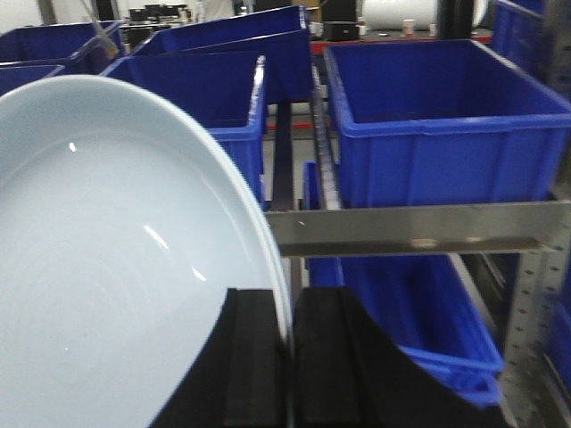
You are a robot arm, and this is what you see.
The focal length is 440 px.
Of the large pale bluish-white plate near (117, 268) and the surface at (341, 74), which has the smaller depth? the large pale bluish-white plate near (117, 268)
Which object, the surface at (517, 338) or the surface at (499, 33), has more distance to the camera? the surface at (499, 33)
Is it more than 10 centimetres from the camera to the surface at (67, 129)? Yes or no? yes
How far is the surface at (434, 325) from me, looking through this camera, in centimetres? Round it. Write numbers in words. one hundred seven centimetres
